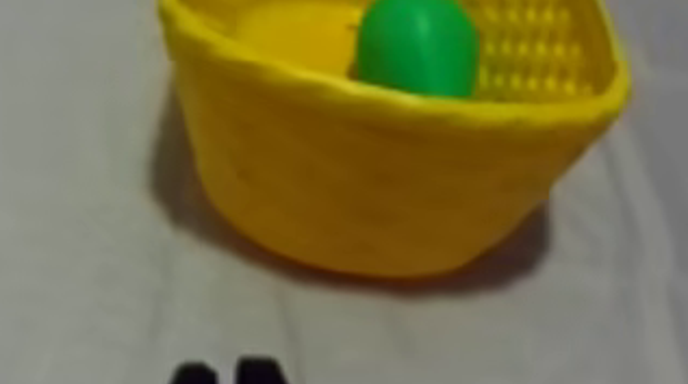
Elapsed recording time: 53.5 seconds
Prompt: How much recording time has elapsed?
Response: The elapsed recording time is 53.5 seconds.

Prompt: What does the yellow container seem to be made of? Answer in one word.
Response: Plastic

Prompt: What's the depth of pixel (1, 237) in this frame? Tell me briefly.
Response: Depth: 32.1 cm.

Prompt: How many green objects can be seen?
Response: Just one.

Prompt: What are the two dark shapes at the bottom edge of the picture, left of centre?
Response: They look like the black tips of the gripper's fingers.

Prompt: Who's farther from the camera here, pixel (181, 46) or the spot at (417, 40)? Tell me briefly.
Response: Probably the spot at (417, 40).

